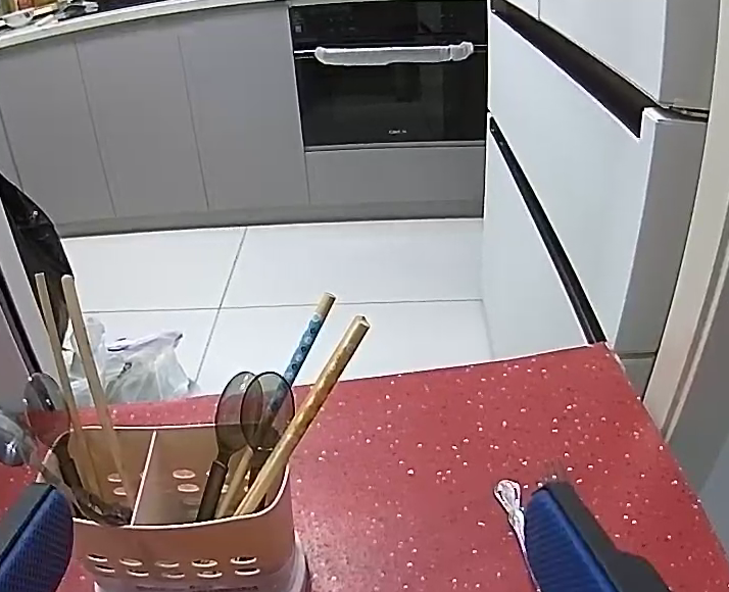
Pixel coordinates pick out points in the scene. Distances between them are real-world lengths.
Kindly provide the distance between pixel (501,63) and pixel (225,203). Answer: 1.18 m
Estimate depth: pixel (501,63). Answer: 1.19 m
Which sits further from the lens, pixel (519,148) or pixel (450,79)? Answer: pixel (450,79)
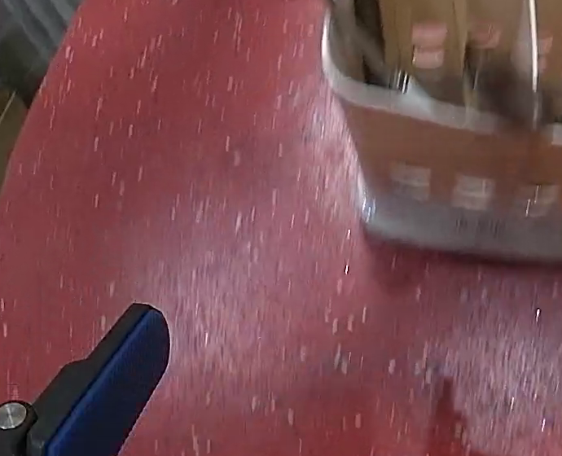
Kindly provide the distance between pixel (436,213) and pixel (3,416). Answer: 0.18 m
Estimate depth: pixel (265,270). Answer: 0.27 m
Which sits further from the lens, pixel (327,270) or pixel (401,49)? Answer: pixel (327,270)
